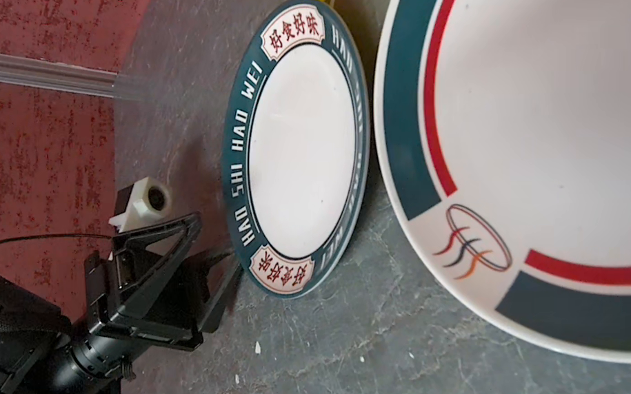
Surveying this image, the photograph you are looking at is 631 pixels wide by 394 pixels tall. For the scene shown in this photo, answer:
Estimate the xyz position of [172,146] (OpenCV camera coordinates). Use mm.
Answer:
(-173, -58, 556)

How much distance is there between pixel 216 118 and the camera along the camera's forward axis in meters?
0.444

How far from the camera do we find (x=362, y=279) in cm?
26.1

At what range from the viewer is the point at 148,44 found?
0.664 m

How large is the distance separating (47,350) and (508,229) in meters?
0.354

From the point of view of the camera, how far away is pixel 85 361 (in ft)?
1.193

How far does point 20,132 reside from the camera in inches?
32.10

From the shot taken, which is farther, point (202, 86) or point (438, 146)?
point (202, 86)

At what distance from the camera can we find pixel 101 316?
13.00 inches

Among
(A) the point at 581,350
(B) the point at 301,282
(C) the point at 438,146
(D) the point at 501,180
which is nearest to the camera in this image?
(A) the point at 581,350

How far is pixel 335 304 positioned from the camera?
0.281 meters

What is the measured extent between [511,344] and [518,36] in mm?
112

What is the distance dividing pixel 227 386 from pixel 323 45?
28.4 centimetres

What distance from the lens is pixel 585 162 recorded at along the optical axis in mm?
158

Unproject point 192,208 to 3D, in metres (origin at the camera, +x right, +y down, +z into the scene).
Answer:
(-0.132, 0.011, 0.491)

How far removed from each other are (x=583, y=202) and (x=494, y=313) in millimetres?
47

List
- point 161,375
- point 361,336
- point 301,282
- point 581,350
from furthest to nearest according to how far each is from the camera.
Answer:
1. point 161,375
2. point 301,282
3. point 361,336
4. point 581,350

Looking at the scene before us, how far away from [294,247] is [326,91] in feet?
0.320

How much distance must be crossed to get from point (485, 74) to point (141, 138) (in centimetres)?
59.5

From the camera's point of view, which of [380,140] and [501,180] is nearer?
[501,180]

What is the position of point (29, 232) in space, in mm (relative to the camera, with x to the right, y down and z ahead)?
(-491, 56, 782)

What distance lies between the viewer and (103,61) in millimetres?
870

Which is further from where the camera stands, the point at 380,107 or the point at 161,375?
the point at 161,375
